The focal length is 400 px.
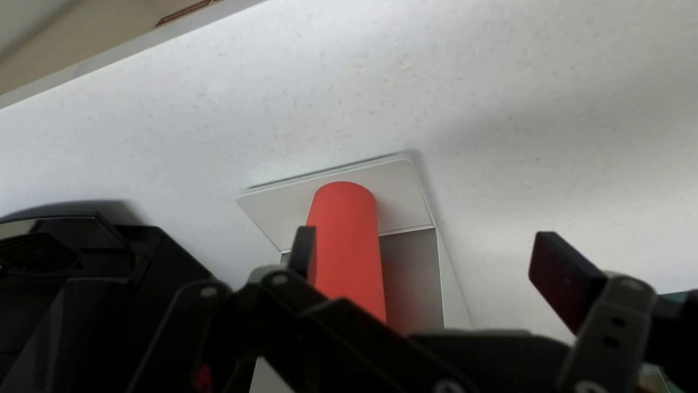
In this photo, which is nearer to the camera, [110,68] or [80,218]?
[110,68]

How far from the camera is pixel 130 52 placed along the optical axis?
314mm

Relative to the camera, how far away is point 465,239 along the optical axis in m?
0.446

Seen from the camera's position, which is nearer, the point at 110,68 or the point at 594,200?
the point at 110,68

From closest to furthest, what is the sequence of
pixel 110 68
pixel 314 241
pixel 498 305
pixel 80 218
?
pixel 314 241 → pixel 110 68 → pixel 80 218 → pixel 498 305

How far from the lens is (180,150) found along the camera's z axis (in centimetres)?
37.7

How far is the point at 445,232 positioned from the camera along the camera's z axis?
1.434ft

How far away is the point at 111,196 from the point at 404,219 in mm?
317

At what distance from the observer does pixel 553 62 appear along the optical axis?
0.288m

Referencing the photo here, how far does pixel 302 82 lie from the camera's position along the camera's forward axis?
1.034 ft

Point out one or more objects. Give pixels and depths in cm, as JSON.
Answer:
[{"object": "cup", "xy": [349, 235], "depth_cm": 31.8}]

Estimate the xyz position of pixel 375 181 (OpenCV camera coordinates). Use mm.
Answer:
(23, -15, 359)

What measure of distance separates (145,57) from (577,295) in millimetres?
325

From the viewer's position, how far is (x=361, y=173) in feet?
1.157

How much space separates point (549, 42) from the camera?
0.912ft

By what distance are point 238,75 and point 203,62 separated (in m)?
0.027

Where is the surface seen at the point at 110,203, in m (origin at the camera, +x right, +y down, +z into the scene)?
(-0.266, 0.005, 0.443)

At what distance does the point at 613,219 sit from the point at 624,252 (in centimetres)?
6.7
